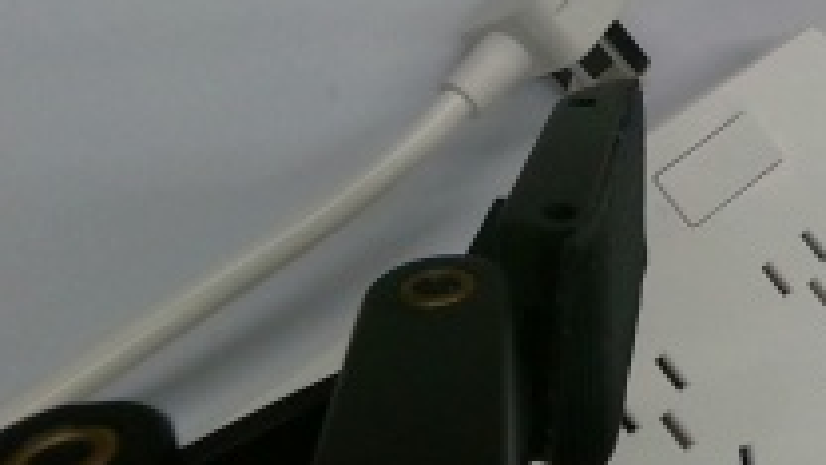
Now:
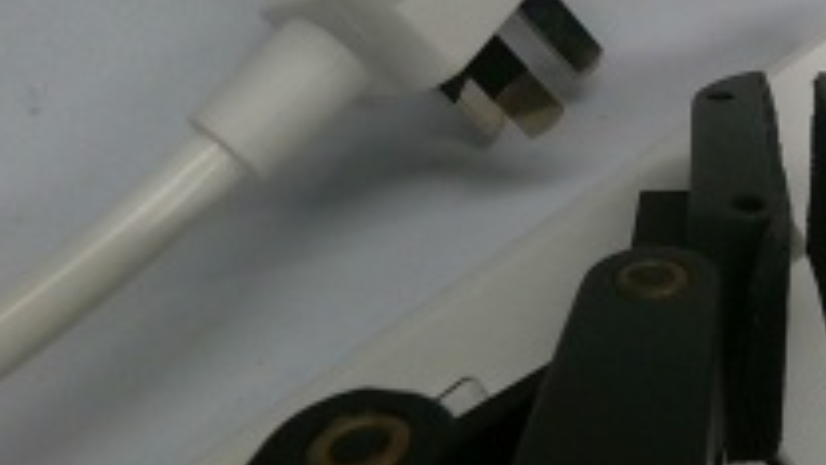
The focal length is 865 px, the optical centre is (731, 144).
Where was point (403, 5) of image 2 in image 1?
[558, 17]
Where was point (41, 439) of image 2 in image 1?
[349, 274]
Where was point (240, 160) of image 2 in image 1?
[471, 103]
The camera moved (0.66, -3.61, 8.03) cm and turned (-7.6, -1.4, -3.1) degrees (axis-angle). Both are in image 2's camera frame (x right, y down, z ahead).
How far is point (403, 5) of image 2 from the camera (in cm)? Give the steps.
In image 1: (558, 17)
Lens distortion: small
Without the rotation = (558, 17) rotated by (7.6, 1.4, 3.1) degrees = (586, -111)
Shift in x = 586 − 403 = 183 px
Pixels from centre = 586 − 731 = -145 px
Depth = (focal length × move right − pixels from centre × move ahead) / shift = (865 × 0.66 − (-145) × 8.03) / 183 = (570.9 − (-1164.35)) / 183 = 1735.25 / 183 = 9.5 cm
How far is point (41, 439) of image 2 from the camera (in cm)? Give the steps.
In image 1: (349, 274)
Lens distortion: small
Without the rotation = (349, 274) rotated by (7.6, 1.4, 3.1) degrees = (374, 138)
Shift in x = 374 − 41 = 333 px
Pixels from centre = 374 − 731 = -357 px
Depth = (focal length × move right − pixels from centre × move ahead) / shift = (865 × 0.66 − (-357) × 8.03) / 333 = (570.9 − (-2866.71)) / 333 = 3437.61 / 333 = 10.3 cm
